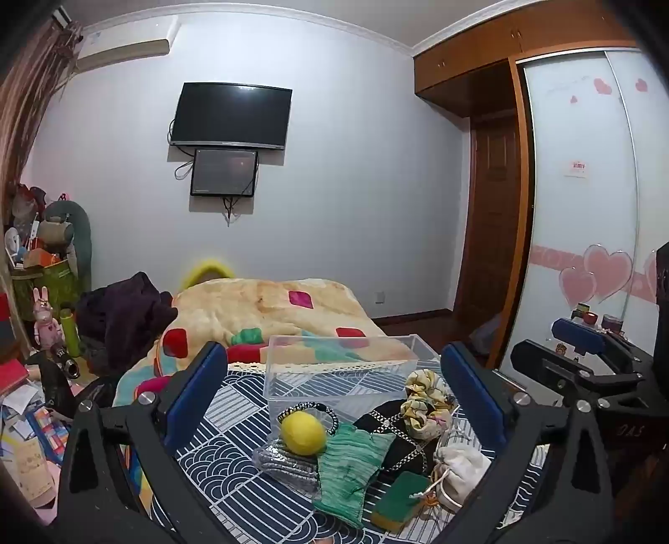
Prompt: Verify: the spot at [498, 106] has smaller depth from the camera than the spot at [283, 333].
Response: no

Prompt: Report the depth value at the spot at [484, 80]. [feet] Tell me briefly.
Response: 4.1 ft.

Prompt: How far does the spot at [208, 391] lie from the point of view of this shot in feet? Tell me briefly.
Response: 0.3 ft.

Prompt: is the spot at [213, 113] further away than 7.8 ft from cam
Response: no

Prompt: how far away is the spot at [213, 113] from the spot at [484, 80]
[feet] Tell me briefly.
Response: Best guess: 6.1 ft.

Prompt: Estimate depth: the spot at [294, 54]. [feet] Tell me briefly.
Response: About 4.4 ft from the camera.

